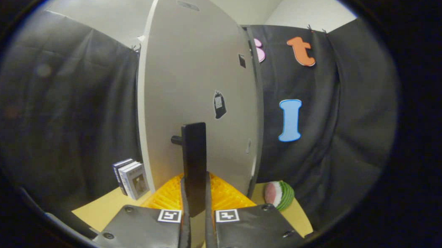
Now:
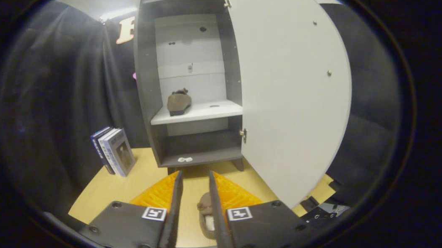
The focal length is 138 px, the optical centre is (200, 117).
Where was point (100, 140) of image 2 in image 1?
[119, 169]
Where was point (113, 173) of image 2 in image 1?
[126, 195]
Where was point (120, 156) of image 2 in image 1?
[135, 184]
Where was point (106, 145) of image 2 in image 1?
[124, 175]
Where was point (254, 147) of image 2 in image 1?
hidden
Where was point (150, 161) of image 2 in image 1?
hidden
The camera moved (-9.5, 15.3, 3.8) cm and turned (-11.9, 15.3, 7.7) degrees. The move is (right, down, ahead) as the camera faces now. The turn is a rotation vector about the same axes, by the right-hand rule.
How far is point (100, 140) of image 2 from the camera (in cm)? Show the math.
In image 1: (119, 169)
Lens distortion: too large to triangulate
Depth by eye ≈ 48.8 cm
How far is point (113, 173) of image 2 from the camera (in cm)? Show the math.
In image 1: (126, 195)
Lens distortion: too large to triangulate
Depth by eye ≈ 56.6 cm
